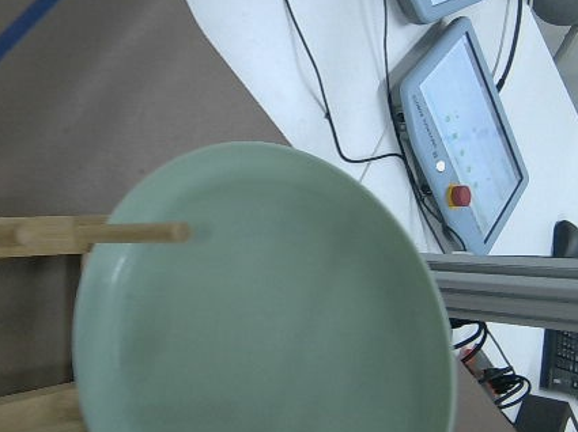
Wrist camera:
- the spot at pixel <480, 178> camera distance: 91.4 cm
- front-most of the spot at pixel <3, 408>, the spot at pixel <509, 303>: the spot at pixel <3, 408>
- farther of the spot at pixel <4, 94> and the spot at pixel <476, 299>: the spot at pixel <476, 299>
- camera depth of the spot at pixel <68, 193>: 38.5 cm
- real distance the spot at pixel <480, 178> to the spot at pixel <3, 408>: 73.2 cm
